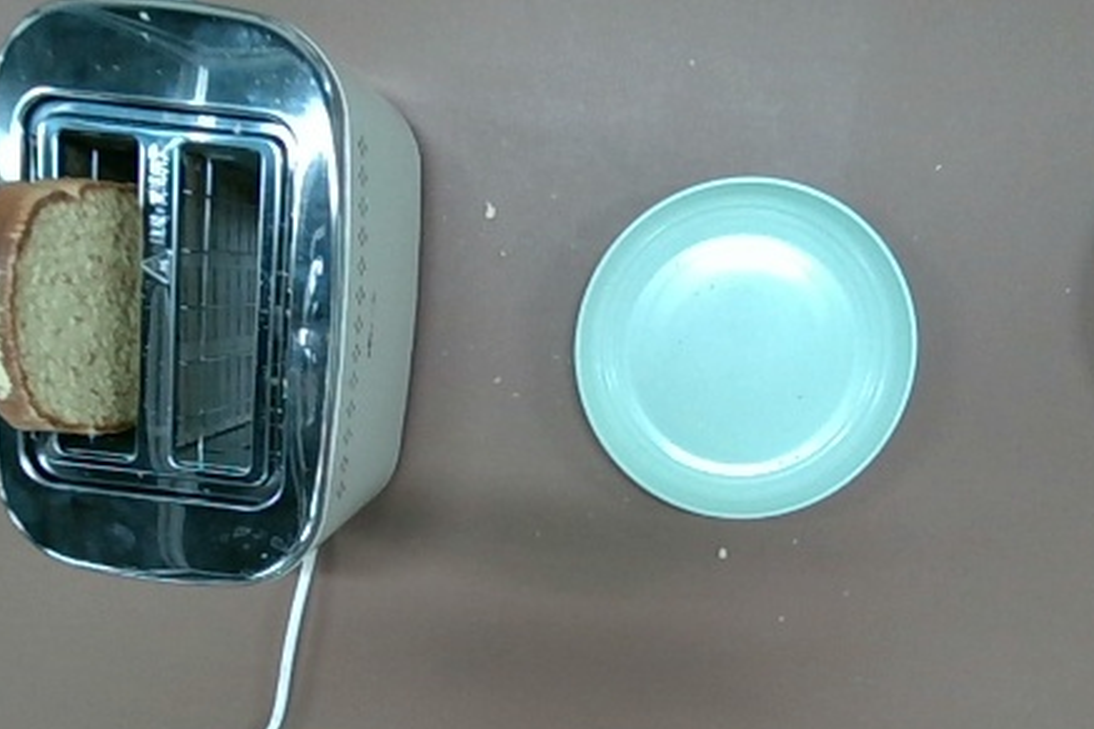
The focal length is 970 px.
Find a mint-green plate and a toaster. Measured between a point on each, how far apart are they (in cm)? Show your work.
Mint-green plate: pixel (747, 326), depth ≈ 57.9 cm
Toaster: pixel (274, 169), depth ≈ 40.1 cm
Gap across the image ≈ 23.0 cm
Depth gap = 57.9 - 40.1 = 17.8 cm
Total distance = √(gap across the image² + depth gap²) = √(23.0² + 17.8²) = 29.1 cm
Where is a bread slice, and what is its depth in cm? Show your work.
Location: (56, 269)
Opposite edges: (54, 429), (58, 181)
Apparent size = √((58 - 54)² + (429 - 181)²) = 248 px
Real size ≈ 10.0 cm
Distance from the camera = focal length · real size / apparent size = 970 · 10.0 / 248 = 39.1 cm
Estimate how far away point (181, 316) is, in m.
0.42
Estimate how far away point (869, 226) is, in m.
0.57
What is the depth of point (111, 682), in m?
0.65
